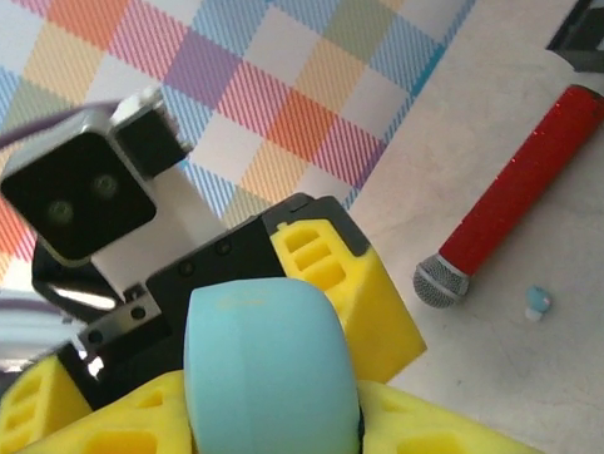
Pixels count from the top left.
1. Give me the range from the camera to the case located at (268, 396). Measure in mm. Format: JSON
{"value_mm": 69}
2. Work out how far the red microphone located at (513, 188) is from the camera's viewpoint. Measure in mm. Format: JSON
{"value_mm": 449}
3. Need the closer of pixel (345, 251) and pixel (525, 356) to the camera. Format: JSON
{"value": "pixel (345, 251)"}
4. Find the depth of pixel (328, 381). Measure in mm. Format: JSON
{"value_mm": 72}
5. Pixel (153, 102) is how far from the camera? Measure in mm. Format: JSON
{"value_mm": 185}
6. camera to pixel (88, 39) distance pls
Measure in mm. Format: JSON
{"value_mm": 669}
